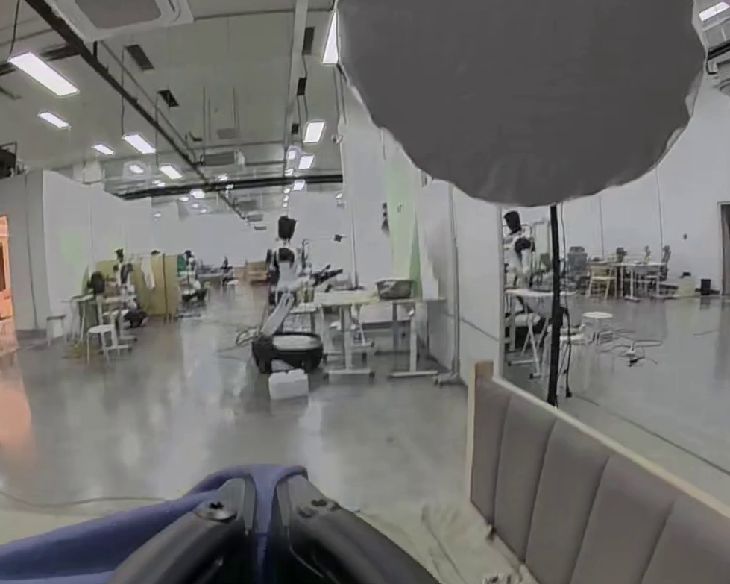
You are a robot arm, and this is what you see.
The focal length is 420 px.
The spot at pixel column 344, row 400 — depth? Report lengths in centimetres.
Answer: 335 cm.
Is the camera closer to the spot at pixel column 285, row 81 than to the spot at pixel column 569, row 388? Return a boolean.
Answer: false
From the camera's point of view, which is nearer: the spot at pixel column 402, row 253 or the spot at pixel column 329, row 477?
Answer: The spot at pixel column 329, row 477 is closer to the camera.
Where along the depth axis is the spot at pixel column 125, row 225, counting from the camera? Report lengths in centimetres.
Answer: Depth: 699 cm.
Depth to the spot at pixel column 225, row 384, please. Report lengths in centimetres.
Answer: About 377 cm.
How far off is the spot at pixel column 225, row 384 from the spot at pixel column 285, row 81? Report lengths in centimetres.
Answer: My estimate is 607 cm.
